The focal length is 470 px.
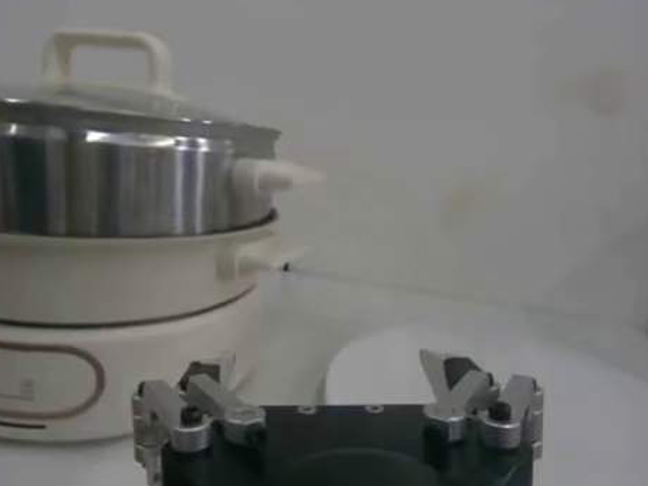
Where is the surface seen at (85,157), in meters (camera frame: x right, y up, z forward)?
(-0.135, 0.048, 0.258)

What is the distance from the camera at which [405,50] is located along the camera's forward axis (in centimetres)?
65.3

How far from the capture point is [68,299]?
10.73 inches

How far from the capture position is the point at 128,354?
292 millimetres

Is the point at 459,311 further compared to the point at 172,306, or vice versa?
the point at 459,311

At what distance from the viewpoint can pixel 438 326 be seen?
58.8 cm

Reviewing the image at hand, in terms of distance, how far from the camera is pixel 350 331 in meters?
0.56

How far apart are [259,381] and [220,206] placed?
19.8 cm

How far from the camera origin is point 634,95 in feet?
2.03

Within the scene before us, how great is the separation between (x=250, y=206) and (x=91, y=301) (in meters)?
0.12

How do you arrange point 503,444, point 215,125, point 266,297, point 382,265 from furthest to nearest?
point 382,265 > point 266,297 > point 215,125 > point 503,444

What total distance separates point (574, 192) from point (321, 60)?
1.315 ft

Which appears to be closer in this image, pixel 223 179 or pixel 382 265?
pixel 223 179

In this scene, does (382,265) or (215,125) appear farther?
(382,265)

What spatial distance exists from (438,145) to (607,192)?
237 millimetres

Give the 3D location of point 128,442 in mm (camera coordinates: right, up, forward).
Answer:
(-138, -141, 320)

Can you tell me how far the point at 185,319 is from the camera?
12.49 inches

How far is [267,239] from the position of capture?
35.5cm

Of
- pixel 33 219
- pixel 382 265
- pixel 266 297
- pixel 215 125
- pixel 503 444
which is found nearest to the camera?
pixel 503 444

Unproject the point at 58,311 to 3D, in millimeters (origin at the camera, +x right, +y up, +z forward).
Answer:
(-160, -42, 273)

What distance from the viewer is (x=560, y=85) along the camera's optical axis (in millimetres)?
631

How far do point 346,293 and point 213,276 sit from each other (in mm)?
365

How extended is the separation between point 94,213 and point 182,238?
5.3 cm
